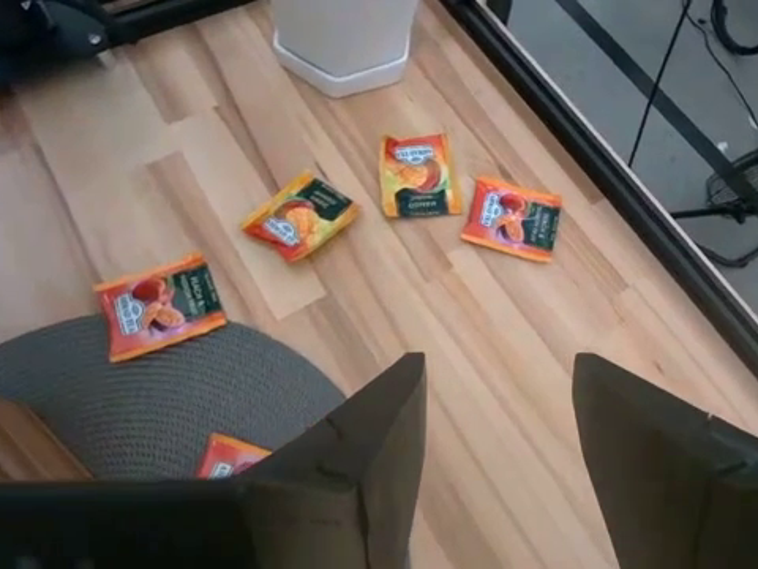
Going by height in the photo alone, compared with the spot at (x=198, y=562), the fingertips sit higher.
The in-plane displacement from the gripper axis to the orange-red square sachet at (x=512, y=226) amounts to 1.4 inches to the right and 1.9 inches down.
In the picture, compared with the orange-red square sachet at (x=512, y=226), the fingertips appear lower.
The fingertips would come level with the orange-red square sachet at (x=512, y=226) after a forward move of 12.7 inches.
